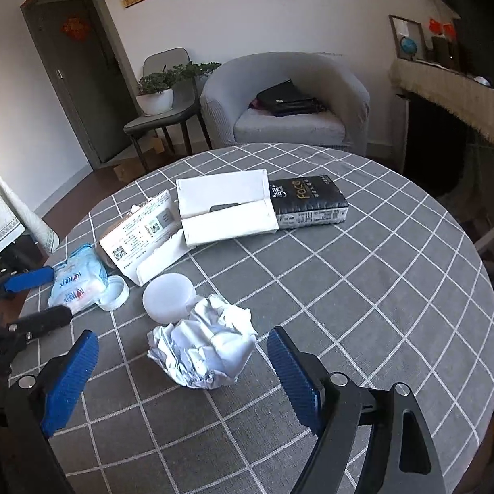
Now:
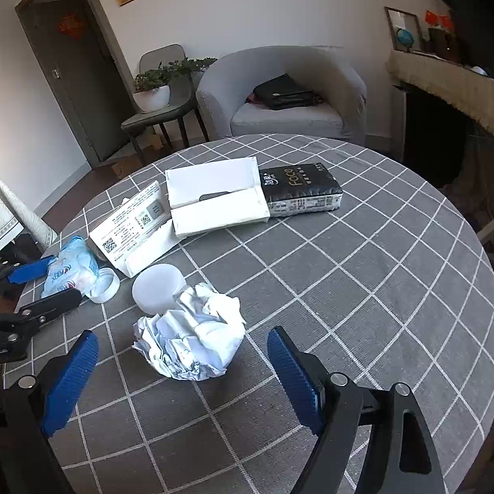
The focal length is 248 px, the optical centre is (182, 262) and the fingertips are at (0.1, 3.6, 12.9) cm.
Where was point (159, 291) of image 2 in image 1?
[170, 301]
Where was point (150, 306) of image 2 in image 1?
[161, 315]
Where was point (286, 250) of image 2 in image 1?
[294, 262]
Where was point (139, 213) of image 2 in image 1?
[149, 221]
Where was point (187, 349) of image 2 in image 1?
[202, 358]
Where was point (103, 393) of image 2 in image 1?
[113, 400]
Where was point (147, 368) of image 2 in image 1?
[160, 376]
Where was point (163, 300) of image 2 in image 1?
[174, 309]
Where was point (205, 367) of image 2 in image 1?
[218, 376]
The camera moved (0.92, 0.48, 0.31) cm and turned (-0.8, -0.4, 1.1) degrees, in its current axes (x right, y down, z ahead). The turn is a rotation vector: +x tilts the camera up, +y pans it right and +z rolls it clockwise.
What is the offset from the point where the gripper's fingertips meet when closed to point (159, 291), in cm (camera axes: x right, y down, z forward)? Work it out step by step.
Same point in image 1: (170, 301)
Lens distortion: small
Without the rotation = (170, 301) rotated by (0.8, 0.4, -1.1) degrees = (172, 298)
Disparity in x = 172 - 159 = 13 px
Pixels from centre = 172 - 182 = -10 px
Depth = (focal length * move right - pixels from centre * move ahead) / disparity = (248 * 0.92 - (-10) * 0.31) / 13 = (228.16 - (-3.1)) / 13 = 231.26 / 13 = 17.8 cm
Right of the camera = (x - centre x) * depth / focal length = (159 - 182) * 17.8 / 248 = -1.7 cm
Down from the camera = (y - centre y) * depth / focal length = (291 - 262) * 17.8 / 248 = 2.1 cm
Offset = (right, down, depth) - fingertips = (-1.7, 2.1, 17.8) - (0.1, 3.6, 12.9) = (-1.8, -1.5, 4.9) cm
Between the fingers? no
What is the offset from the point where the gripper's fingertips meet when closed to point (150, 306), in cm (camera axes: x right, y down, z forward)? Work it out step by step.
Same point in image 1: (161, 315)
Lens distortion: small
Without the rotation = (161, 315) rotated by (0.8, 0.4, -1.1) degrees = (164, 312)
Disparity in x = 164 - 150 = 14 px
Pixels from centre = 164 - 182 = -18 px
Depth = (focal length * move right - pixels from centre * move ahead) / disparity = (248 * 0.92 - (-18) * 0.31) / 14 = (228.16 - (-5.58)) / 14 = 233.74 / 14 = 16.7 cm
Right of the camera = (x - centre x) * depth / focal length = (150 - 182) * 16.7 / 248 = -2.2 cm
Down from the camera = (y - centre y) * depth / focal length = (306 - 262) * 16.7 / 248 = 3.0 cm
Offset = (right, down, depth) - fingertips = (-2.2, 3.0, 16.7) - (0.1, 3.6, 12.9) = (-2.3, -0.6, 3.8) cm
Between the fingers? no
